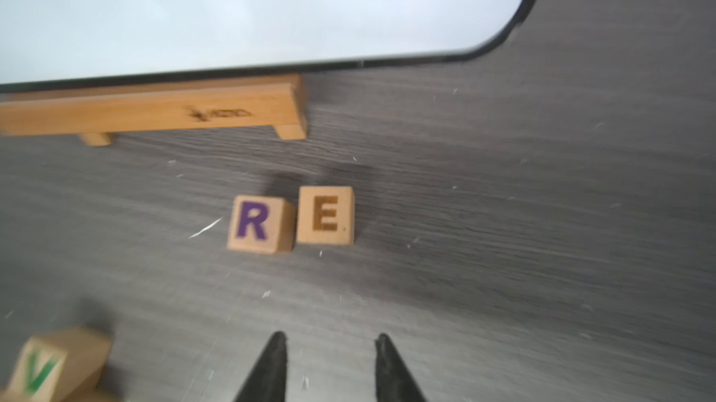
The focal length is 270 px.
- find the forward offset of the wooden stand @ 91,113 from the fingertips along the approach axis
I need it in m. Round it.
- 0.10 m
- In the gripper frame, how far must I translate up or down so I'm aligned with the wooden stand @ 91,113? I need it in m. Round it.
- Up by 0.06 m
- what's the side-to-side gap from the fingers to the wooden stand @ 91,113
I need it in m. Round it.
- Left by 0.15 m
